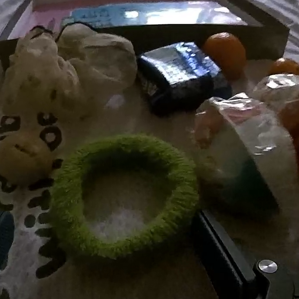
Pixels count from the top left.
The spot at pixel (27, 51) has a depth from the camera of 15 centimeters.
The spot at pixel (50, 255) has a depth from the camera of 12 centimeters.
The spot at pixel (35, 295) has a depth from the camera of 10 centimeters.
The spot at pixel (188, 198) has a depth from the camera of 12 centimeters.
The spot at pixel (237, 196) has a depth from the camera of 12 centimeters.
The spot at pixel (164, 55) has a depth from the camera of 19 centimeters.
